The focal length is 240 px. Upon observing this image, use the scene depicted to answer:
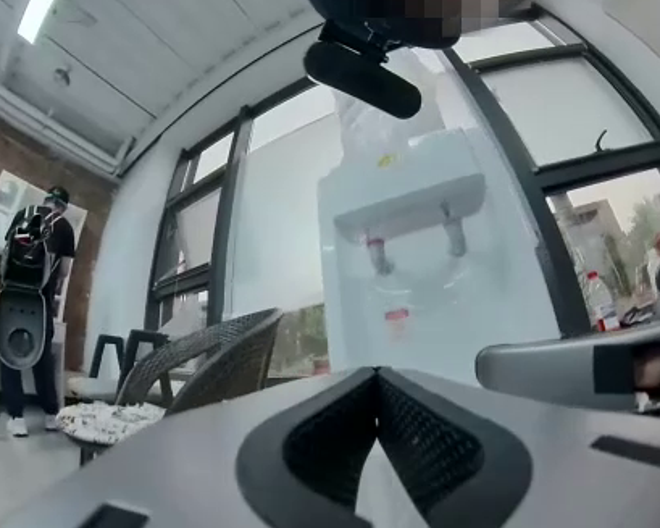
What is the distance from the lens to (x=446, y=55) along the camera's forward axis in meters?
1.062

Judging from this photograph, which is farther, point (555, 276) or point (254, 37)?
point (254, 37)

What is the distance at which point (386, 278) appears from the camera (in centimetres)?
35.1

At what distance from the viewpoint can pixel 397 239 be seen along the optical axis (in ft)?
1.176

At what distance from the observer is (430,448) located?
6.6cm

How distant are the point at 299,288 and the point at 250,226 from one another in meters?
0.579

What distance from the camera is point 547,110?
2.503 feet

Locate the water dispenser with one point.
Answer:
(399, 275)

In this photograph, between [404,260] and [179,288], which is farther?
[179,288]

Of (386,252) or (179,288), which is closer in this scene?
(386,252)

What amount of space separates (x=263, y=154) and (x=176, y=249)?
1138 millimetres

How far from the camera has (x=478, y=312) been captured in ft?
0.905

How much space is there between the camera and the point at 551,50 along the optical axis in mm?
747

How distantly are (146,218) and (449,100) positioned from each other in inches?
96.20

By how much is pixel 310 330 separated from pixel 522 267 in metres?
1.008

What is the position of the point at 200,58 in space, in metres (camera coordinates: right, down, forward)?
(-1.208, -1.754, 1.659)

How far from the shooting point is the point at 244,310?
137.5cm

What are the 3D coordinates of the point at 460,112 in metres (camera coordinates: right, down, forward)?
(0.656, -0.794, 1.009)
